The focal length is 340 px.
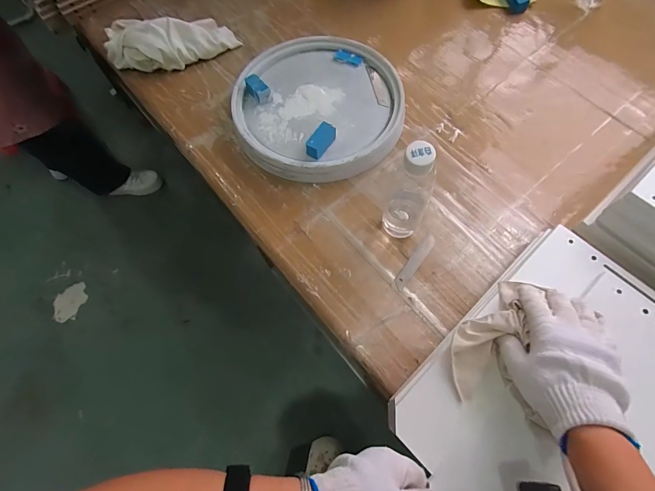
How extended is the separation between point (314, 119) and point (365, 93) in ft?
0.35

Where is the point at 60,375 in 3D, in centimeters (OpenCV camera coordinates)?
(-101.4, 49.4, 132.7)

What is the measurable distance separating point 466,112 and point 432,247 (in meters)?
0.28

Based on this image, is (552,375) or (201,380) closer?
(552,375)

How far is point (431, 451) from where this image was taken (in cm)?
36.1

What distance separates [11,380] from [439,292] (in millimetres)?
1598

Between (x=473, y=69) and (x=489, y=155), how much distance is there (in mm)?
210

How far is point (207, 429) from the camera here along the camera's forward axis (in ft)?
4.13

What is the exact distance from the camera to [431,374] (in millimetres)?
388

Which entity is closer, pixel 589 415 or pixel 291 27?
pixel 589 415

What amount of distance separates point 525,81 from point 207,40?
2.022ft

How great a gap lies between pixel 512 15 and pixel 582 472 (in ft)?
2.71

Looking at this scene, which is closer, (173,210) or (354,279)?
(354,279)

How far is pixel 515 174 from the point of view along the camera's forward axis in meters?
0.57

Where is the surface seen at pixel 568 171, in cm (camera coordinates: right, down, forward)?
(40.2, -12.3, 56.8)

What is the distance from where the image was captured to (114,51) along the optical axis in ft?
2.17

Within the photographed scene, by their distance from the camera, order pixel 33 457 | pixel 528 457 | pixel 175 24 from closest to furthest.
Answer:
pixel 528 457, pixel 175 24, pixel 33 457

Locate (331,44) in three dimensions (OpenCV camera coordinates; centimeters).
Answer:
(0.9, -38.5, 65.7)

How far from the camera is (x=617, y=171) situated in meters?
0.57

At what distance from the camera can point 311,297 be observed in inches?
19.69

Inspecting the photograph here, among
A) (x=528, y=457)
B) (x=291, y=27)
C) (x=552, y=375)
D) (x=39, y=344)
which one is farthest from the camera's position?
(x=39, y=344)

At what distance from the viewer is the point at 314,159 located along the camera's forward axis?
0.56 metres

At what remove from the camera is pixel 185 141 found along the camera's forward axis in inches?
24.62
